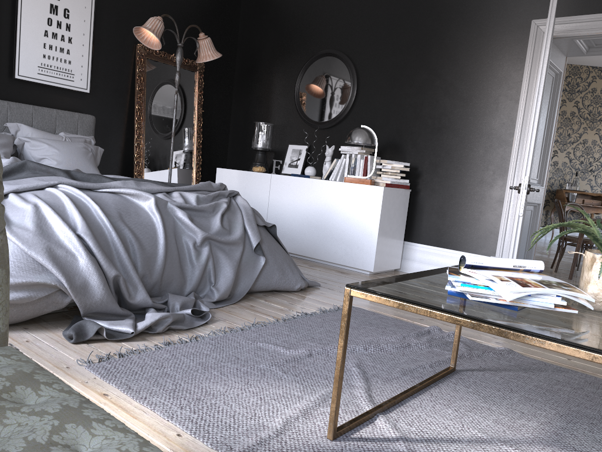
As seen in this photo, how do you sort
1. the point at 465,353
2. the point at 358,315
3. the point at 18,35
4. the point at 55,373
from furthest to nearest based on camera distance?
1. the point at 18,35
2. the point at 358,315
3. the point at 465,353
4. the point at 55,373

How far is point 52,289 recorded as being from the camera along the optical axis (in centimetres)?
263

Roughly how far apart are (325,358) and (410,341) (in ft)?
2.27

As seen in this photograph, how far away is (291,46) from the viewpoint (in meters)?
6.54

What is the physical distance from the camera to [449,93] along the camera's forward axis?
527cm

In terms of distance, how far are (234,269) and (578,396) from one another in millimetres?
2159

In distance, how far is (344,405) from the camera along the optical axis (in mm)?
2128

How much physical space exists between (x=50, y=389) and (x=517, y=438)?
5.58 feet

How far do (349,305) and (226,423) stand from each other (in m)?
0.62

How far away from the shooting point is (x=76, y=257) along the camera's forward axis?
2.74 meters

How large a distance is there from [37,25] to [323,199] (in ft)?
10.8

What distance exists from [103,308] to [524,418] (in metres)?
2.09

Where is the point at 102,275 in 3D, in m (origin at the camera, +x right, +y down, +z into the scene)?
(-1.05, 0.20, 2.76)

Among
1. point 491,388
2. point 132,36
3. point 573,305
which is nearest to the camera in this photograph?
point 573,305

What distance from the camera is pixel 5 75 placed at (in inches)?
196

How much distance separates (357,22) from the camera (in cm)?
593

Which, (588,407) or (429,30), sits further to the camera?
(429,30)

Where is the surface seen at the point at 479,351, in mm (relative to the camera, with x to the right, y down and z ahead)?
(1024, 660, 2991)

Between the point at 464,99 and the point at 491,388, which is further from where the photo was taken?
the point at 464,99

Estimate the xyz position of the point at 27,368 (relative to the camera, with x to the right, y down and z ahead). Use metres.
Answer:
(-0.59, 0.29, 1.13)

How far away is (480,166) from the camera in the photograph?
509 centimetres

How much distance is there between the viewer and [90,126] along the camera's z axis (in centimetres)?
554

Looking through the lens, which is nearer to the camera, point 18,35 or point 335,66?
point 18,35
